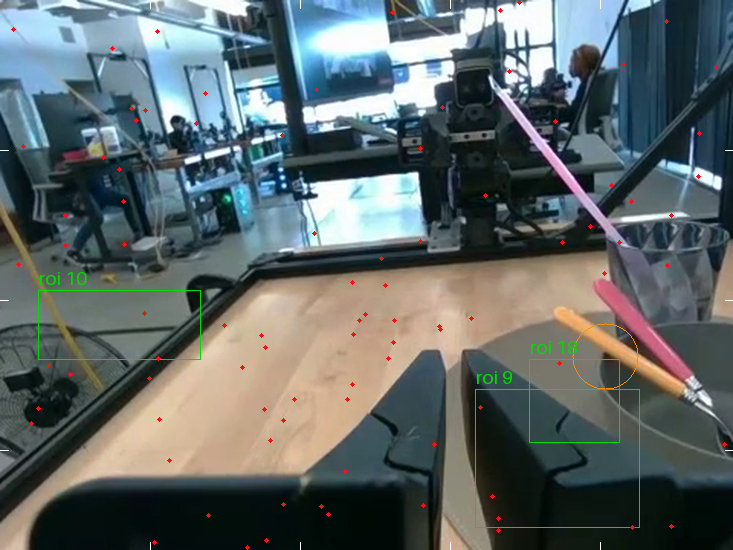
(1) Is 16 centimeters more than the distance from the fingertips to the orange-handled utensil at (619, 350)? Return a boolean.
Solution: false
